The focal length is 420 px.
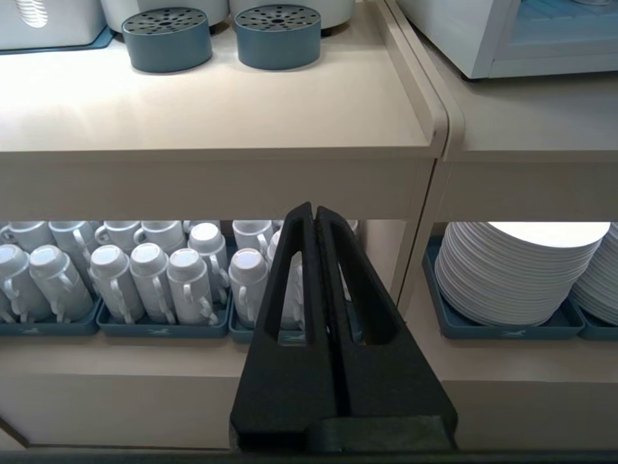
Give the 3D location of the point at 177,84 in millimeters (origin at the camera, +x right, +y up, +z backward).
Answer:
(-172, 192, -538)

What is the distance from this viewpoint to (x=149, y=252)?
0.760 m

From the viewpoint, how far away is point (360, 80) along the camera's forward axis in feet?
1.782

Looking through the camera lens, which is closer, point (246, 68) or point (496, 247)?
point (246, 68)

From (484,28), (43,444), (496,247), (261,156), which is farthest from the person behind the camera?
(43,444)

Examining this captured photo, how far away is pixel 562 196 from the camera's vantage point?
18.68 inches

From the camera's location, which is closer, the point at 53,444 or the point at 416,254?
the point at 416,254

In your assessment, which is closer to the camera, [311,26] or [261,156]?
[261,156]

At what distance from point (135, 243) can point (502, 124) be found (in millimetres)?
650

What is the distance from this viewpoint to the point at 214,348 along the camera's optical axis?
822 millimetres

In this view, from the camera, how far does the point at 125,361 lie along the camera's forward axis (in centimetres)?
79.6

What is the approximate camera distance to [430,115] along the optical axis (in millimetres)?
428

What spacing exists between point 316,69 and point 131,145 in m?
0.276

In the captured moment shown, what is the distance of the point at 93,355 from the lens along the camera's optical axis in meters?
0.801

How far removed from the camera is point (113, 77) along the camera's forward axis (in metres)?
0.556

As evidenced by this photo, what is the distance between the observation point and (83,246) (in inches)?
31.33

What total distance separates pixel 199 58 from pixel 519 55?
0.407 meters

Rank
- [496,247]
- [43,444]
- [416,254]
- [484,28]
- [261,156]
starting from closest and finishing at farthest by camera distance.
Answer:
[261,156], [484,28], [416,254], [496,247], [43,444]

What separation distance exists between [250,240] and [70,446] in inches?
28.81

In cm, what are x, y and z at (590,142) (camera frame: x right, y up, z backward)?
(28.2, 9.0, -44.4)

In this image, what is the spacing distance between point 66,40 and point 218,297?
1.712 ft

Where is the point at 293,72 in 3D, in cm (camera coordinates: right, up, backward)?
(-2.1, 21.4, -56.6)

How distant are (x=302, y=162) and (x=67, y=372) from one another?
667 millimetres
